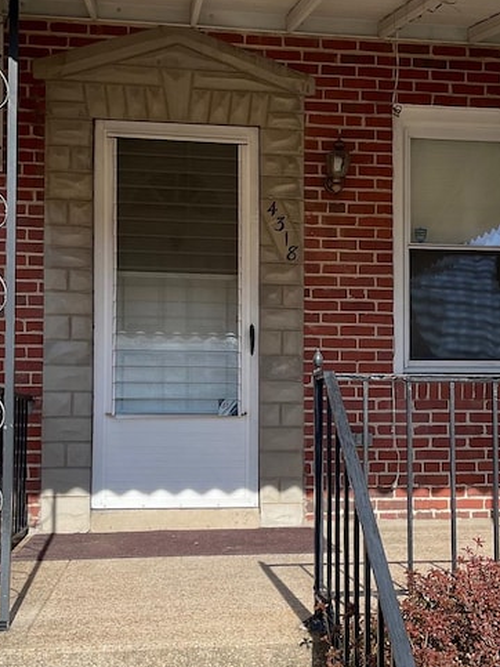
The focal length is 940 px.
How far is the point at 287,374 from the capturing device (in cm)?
586

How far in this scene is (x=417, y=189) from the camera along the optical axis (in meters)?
6.16

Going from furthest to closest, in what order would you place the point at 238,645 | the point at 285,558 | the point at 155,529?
the point at 155,529 → the point at 285,558 → the point at 238,645

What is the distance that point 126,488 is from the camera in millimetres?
5743

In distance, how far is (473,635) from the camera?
2.89 meters

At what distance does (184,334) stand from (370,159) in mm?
1634

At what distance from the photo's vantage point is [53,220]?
575 cm

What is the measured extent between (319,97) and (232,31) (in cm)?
67

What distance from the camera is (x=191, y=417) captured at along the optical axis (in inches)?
230

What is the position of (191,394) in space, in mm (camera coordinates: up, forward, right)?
(-382, 5879, -364)

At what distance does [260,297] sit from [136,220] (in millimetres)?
903

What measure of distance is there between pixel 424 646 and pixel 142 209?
12.3ft

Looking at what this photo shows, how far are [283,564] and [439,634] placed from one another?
1767 mm

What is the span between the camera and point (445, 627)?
2.92 meters

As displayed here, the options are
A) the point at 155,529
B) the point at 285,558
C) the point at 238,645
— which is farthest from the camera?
the point at 155,529

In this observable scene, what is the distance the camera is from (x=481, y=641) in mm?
2764

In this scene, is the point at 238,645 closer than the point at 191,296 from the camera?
Yes

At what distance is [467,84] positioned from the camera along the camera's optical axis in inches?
242

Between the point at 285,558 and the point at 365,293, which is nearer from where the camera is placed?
the point at 285,558

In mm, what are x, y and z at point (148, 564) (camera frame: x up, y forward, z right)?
(-1138, 4600, -499)

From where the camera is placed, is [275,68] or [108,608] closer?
[108,608]

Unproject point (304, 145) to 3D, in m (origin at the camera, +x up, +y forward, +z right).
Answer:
(1.18, 6.00, 0.35)

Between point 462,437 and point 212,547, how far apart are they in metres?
1.86
